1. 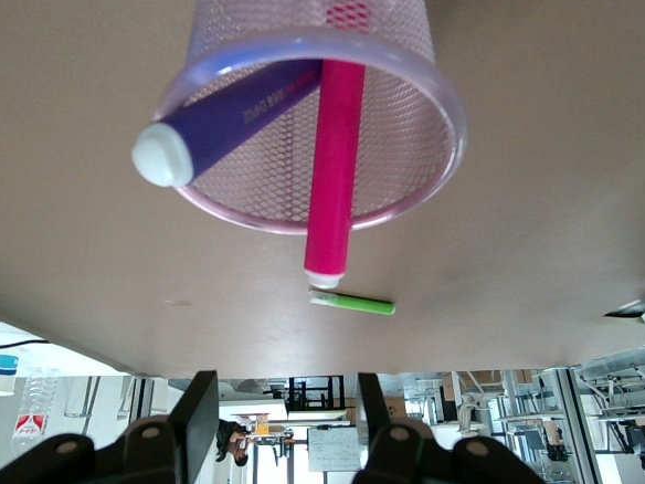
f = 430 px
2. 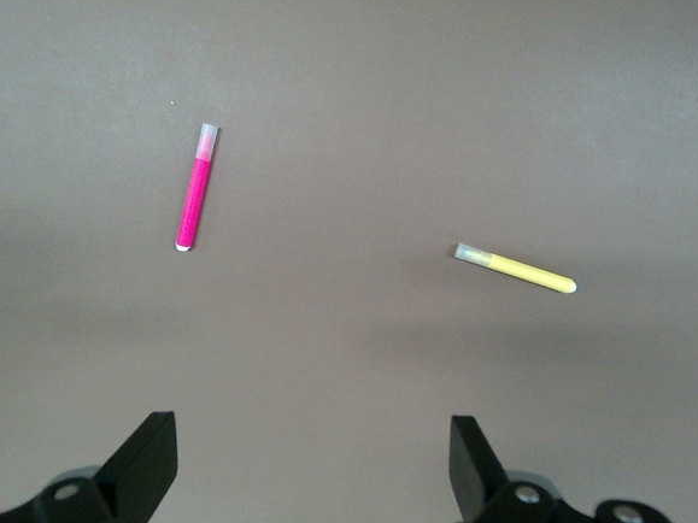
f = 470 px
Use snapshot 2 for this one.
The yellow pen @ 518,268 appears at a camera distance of 19.3 inches.
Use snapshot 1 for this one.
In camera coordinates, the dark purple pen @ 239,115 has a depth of 4.4 inches.
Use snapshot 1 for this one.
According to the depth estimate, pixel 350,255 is 16.9 inches from the camera.
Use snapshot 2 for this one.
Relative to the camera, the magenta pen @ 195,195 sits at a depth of 18.8 inches.
